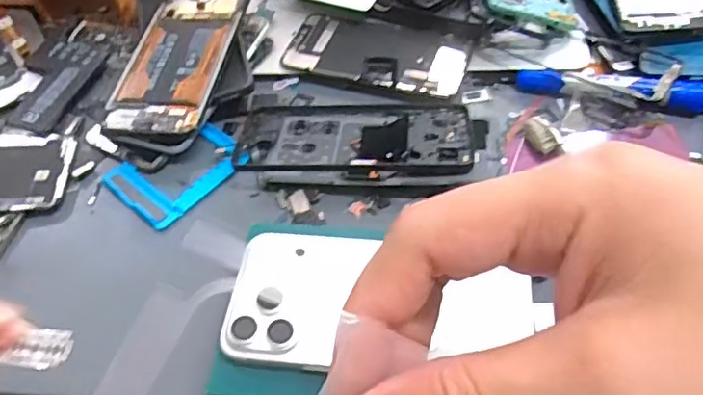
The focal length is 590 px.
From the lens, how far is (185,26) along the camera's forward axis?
0.463 metres

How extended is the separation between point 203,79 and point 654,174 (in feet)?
1.155

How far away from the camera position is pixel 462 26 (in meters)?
0.469

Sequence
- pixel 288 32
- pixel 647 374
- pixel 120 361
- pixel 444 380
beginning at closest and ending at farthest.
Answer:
1. pixel 647 374
2. pixel 444 380
3. pixel 120 361
4. pixel 288 32

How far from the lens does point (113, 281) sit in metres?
0.389

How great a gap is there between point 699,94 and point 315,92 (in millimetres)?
278

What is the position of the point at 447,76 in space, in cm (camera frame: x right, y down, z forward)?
(7.3, -9.3, 44.3)

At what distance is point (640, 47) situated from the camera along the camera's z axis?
1.481ft

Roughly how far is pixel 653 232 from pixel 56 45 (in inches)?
19.28

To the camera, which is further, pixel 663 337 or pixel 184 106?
pixel 184 106

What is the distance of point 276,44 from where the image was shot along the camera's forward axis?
0.480m

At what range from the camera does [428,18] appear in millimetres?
479

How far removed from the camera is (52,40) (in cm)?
48.9

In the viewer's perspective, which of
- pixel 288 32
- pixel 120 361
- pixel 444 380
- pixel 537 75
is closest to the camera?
pixel 444 380

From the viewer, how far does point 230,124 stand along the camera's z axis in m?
0.445

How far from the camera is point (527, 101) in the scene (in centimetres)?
43.8

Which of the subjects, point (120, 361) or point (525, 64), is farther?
point (525, 64)

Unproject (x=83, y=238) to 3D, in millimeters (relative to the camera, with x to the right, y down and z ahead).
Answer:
(-179, 27, 398)

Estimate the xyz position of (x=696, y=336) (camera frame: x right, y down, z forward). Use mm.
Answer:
(70, 28, 118)

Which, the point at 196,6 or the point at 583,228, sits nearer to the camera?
the point at 583,228

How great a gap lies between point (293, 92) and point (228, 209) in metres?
0.114

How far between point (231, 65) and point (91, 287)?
0.625 feet

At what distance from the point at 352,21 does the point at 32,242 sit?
0.294m
